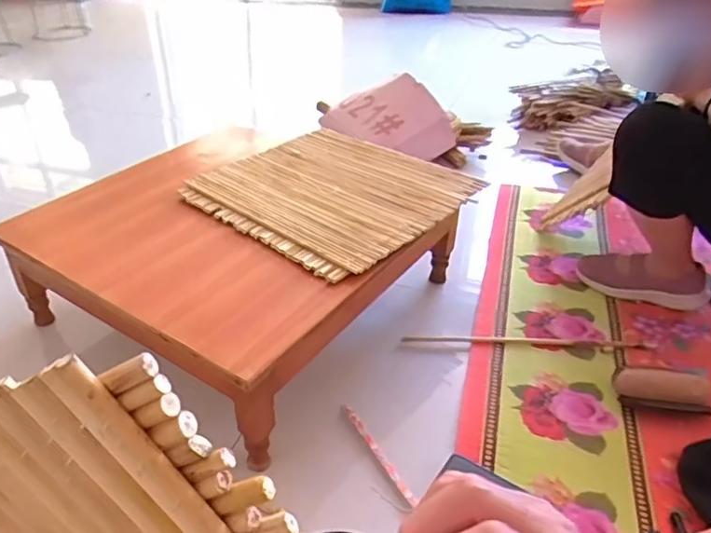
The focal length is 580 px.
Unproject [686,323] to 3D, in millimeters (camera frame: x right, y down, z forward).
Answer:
(664, 115, 1222)

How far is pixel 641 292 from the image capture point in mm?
1266

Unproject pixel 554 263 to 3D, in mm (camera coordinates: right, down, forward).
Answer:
(454, -8, 1365)

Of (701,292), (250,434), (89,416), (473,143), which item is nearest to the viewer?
(89,416)

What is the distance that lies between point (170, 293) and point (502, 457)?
1.896ft

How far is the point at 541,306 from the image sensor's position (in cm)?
126.6

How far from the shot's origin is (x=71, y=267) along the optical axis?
0.93 m

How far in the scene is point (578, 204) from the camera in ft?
4.30

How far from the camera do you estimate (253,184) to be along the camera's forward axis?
1.18m

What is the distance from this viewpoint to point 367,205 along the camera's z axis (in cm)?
111.6

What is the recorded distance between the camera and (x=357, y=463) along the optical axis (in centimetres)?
95.8

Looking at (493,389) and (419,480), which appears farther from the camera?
(493,389)

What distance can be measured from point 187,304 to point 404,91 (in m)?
0.96

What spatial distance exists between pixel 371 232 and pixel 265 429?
389 millimetres

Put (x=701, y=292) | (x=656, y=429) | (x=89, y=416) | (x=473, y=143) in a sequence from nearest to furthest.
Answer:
(x=89, y=416)
(x=656, y=429)
(x=701, y=292)
(x=473, y=143)

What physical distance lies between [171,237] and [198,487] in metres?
0.80

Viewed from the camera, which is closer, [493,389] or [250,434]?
[250,434]

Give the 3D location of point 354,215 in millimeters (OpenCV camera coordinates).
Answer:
(-3, -95, 1084)

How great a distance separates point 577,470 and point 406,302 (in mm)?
525

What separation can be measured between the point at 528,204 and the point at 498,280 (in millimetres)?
407

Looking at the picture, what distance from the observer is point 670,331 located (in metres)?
1.20

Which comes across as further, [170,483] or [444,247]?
[444,247]

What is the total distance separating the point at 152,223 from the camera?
3.294 feet
